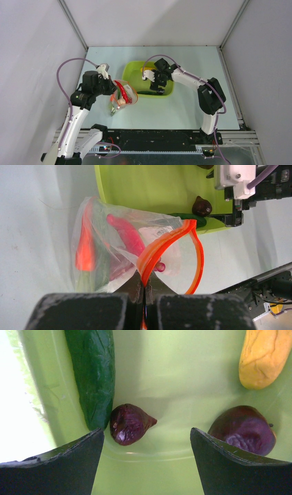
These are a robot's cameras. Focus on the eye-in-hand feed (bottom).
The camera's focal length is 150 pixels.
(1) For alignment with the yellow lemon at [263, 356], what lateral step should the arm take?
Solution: 13.1 centimetres right
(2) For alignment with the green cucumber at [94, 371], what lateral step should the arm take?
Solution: 5.0 centimetres left
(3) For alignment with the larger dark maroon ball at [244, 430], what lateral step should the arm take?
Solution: 11.8 centimetres right
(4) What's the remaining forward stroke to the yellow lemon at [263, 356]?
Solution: 7.2 centimetres
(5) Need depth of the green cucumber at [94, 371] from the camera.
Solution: 14.3 centimetres
